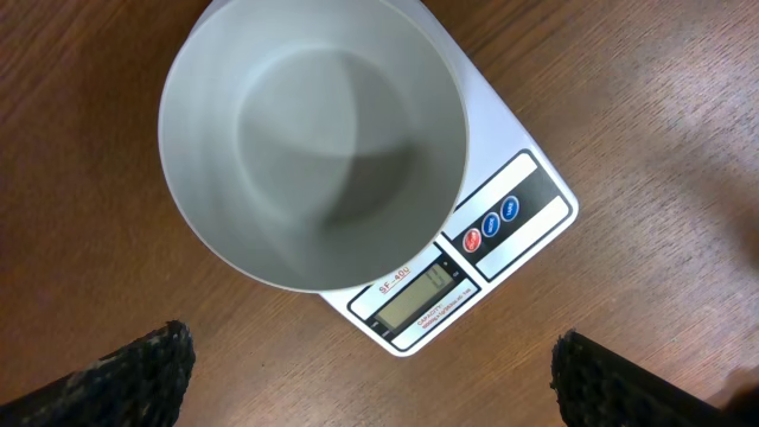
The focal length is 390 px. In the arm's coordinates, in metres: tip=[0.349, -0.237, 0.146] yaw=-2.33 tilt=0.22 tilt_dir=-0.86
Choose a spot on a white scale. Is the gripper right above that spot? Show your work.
White scale: pixel (517, 206)
Going straight down, the gripper lands at: (374, 242)
Error right in the picture ≈ 0.084 m
Error up in the picture ≈ 0.007 m
Picture right, in the arm's axes = (cos(yaw), sin(yaw)) = (cos(-2.33), sin(-2.33)) = (-0.688, -0.725)
Picture up, in the arm's axes = (-sin(yaw), cos(yaw)) = (0.725, -0.688)
Move = error right × picture right + error up × picture up = 0.084 × (-0.688, -0.725) + 0.007 × (0.725, -0.688) = (-0.053, -0.066) m
Goal = tip + move = (0.349, -0.237) + (-0.053, -0.066) = (0.296, -0.303) m
Length of the move = √((-0.053)² + (-0.066)²) = 0.085 m
Lined up (within 0.02 m)? 0.085 ≥ 0.02, so no
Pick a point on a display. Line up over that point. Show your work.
Display: pixel (425, 288)
Going straight down, the gripper lands at: (374, 242)
Error right in the picture ≈ 0.032 m
Error up in the picture ≈ -0.045 m
Picture right, in the arm's axes = (cos(yaw), sin(yaw)) = (cos(-2.33), sin(-2.33)) = (-0.688, -0.725)
Picture up, in the arm's axes = (-sin(yaw), cos(yaw)) = (0.725, -0.688)
Move = error right × picture right + error up × picture up = 0.032 × (-0.688, -0.725) + (-0.045) × (0.725, -0.688) = (-0.055, 0.008) m
Goal = tip + move = (0.349, -0.237) + (-0.055, 0.008) = (0.294, -0.229) m
Length of the move = √((-0.055)² + 0.008²) = 0.056 m
Lined up to begin with (within 0.02 m)? 0.056 ≥ 0.02, so no
